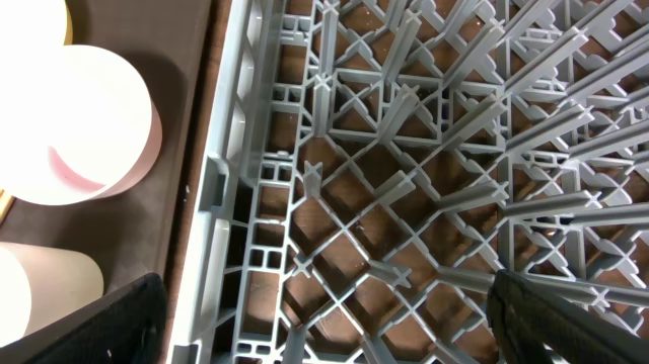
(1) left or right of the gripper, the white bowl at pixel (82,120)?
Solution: Left.
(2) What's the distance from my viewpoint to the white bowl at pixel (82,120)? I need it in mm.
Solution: 270 mm.
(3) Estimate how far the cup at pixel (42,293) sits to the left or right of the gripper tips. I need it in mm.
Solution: 157 mm left.
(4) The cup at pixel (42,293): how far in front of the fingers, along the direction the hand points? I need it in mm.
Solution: 67 mm.
